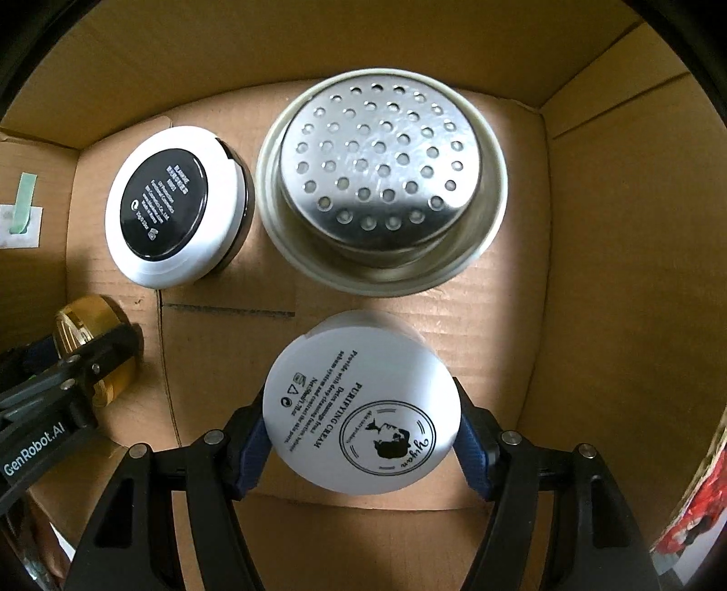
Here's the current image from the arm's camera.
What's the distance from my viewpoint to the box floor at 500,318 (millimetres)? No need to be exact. 123 millimetres, roughly.
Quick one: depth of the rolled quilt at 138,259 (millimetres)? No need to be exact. I don't see a rolled quilt.
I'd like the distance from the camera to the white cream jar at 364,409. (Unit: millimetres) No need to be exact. The white cream jar at 364,409 sits about 77 millimetres away.
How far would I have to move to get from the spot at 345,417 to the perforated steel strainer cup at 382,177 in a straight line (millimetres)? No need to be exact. Straight line: 64 millimetres.
